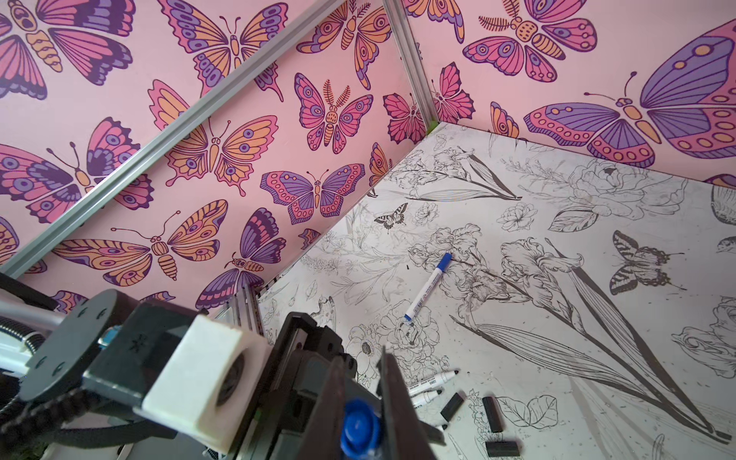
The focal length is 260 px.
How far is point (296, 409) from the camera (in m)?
0.145
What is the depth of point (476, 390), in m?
0.353
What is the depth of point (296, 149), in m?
0.663
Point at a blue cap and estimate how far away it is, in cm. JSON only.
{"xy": [361, 424], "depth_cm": 8.1}
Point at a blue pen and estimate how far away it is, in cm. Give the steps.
Location: (443, 264)
Edges: (407, 320), (450, 254)
Apparent size = √((450 − 407)² + (320 − 254)²) = 79 px
Physical size ≈ 13.8 cm
Depth = focal length × physical size / apparent size = 260 × 13.8 / 79 = 45.4 cm
